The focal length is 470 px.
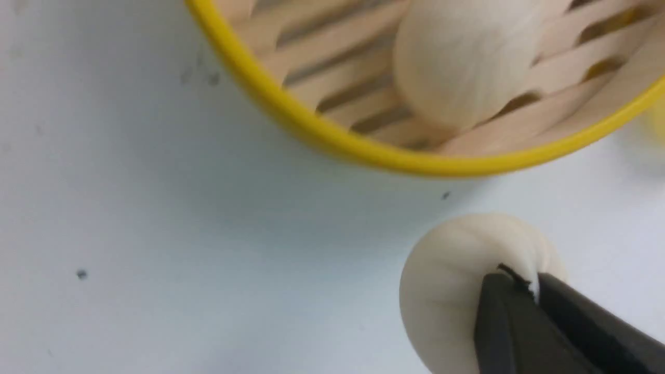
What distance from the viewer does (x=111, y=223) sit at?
217 millimetres

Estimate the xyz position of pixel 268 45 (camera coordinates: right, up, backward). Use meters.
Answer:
(-0.027, 0.060, -0.193)

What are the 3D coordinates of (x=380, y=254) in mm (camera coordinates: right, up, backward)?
(23, -31, -236)

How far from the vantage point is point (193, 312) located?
229mm

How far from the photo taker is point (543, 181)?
23.9cm

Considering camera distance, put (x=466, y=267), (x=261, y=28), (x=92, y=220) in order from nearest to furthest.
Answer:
(x=466, y=267)
(x=261, y=28)
(x=92, y=220)

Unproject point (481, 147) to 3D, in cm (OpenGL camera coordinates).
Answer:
(6.2, 1.9, -19.8)

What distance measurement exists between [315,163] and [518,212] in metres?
0.107

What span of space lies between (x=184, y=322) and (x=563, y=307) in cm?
18.2

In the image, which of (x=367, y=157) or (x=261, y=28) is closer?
(x=367, y=157)

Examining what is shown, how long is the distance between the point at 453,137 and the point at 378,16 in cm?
5.9

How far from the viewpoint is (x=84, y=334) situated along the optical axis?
0.225 metres

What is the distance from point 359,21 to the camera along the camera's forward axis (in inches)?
7.62

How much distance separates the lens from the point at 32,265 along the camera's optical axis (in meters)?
0.217

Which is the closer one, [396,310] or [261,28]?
[261,28]

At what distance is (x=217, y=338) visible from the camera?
23.2cm

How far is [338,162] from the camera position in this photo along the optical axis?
0.225 metres

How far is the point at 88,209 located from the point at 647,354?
214mm

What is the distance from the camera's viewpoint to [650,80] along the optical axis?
17.8 cm

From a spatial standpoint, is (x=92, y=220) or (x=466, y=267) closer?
(x=466, y=267)

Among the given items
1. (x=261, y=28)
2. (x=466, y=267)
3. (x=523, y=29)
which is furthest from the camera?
(x=261, y=28)

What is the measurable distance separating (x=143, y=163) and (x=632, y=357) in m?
0.196

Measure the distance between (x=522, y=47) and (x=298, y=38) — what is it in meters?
0.087
